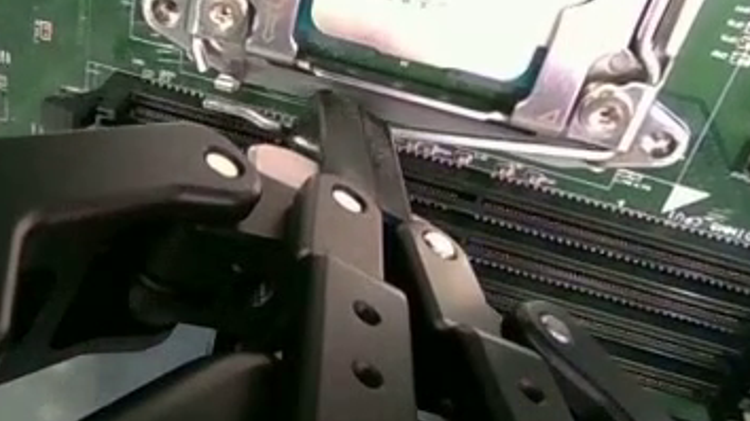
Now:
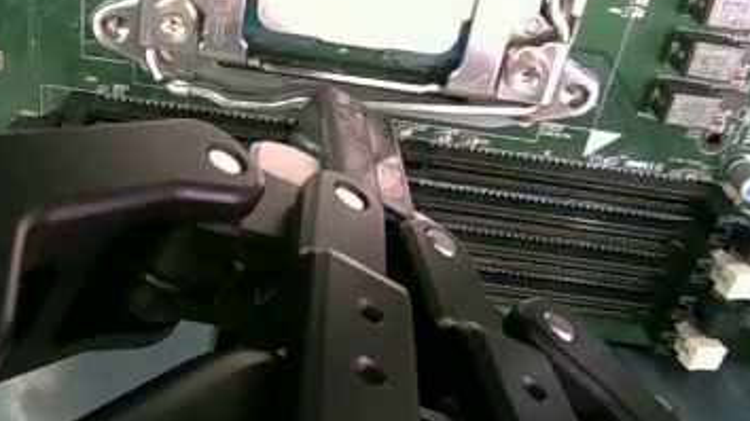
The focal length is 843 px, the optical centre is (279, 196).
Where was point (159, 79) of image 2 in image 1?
[204, 70]
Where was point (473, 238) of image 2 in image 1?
[525, 282]
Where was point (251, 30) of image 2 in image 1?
[303, 30]
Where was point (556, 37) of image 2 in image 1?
[644, 76]
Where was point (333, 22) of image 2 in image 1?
[393, 32]
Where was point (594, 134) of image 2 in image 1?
[677, 189]
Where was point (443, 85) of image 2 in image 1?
[509, 115]
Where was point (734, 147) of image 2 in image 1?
out of view
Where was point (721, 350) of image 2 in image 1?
out of view
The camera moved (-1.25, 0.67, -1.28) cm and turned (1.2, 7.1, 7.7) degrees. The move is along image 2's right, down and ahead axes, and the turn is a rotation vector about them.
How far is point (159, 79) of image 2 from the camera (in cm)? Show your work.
Match in image 1: (204, 70)
Lens distortion: small
Corrected for the turn = (204, 70) rotated by (-1.2, -7.1, -7.7) degrees = (82, 104)
Disparity in x = 82 - 159 = -77 px
Pixels from centre = 82 - 279 = -197 px
Depth = (focal length * move right - pixels from centre * move ahead) / disparity = (843 * (-1.25) - (-197) * (-1.28)) / (-77) = (-1053.75 - 252.16) / (-77) = -1305.91 / (-77) = 17.0 cm
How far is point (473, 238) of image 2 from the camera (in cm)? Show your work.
Match in image 1: (525, 282)
Lens distortion: small
Corrected for the turn = (525, 282) rotated by (-1.2, -7.1, -7.7) degrees = (426, 271)
Disparity in x = 426 - 473 = -47 px
Pixels from centre = 426 - 279 = 147 px
Depth = (focal length * move right - pixels from centre * move ahead) / disparity = (843 * (-1.25) - 147 * (-1.28)) / (-47) = (-1053.75 - (-188.16)) / (-47) = -865.59 / (-47) = 18.4 cm
